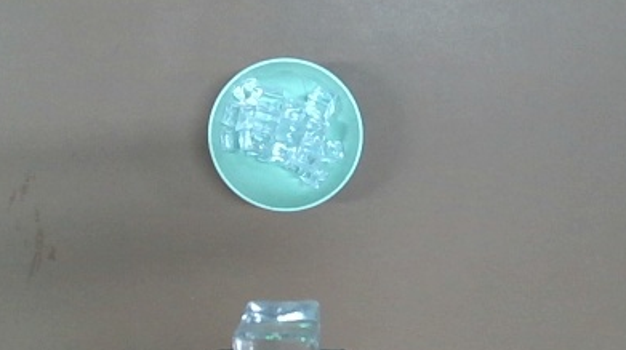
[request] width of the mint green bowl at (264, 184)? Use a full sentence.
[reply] The width across the mint green bowl at (264, 184) works out to 5.3 inches.
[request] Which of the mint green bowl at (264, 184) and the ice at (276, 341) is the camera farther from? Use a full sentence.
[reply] Of the mint green bowl at (264, 184) and the ice at (276, 341), the camera is farther from the mint green bowl.
